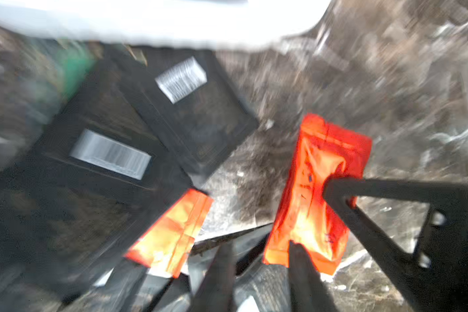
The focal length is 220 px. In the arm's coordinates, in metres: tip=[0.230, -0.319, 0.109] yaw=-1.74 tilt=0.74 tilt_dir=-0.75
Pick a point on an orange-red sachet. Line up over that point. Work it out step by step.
Orange-red sachet: pixel (162, 249)
Where the gripper would land: (212, 209)
Gap right in the image ≈ -0.035 m
Gap up in the image ≈ -0.021 m
Image right, in the arm's axes = (cos(yaw), sin(yaw)) = (cos(-1.74), sin(-1.74)) = (-0.168, -0.986)
Image up, in the arm's axes = (-sin(yaw), cos(yaw)) = (0.986, -0.168)
Move = gap right * image right + gap up * image up = -0.035 * (-0.168, -0.986) + (-0.021) * (0.986, -0.168) = (-0.015, 0.038) m
Goal = tip + move = (0.230, -0.319) + (-0.015, 0.038) = (0.215, -0.281) m
Distance to move = sqrt((-0.015)^2 + 0.038^2) = 0.041 m
Lined up before the move (within 0.02 m)? 0.041 >= 0.02, so no
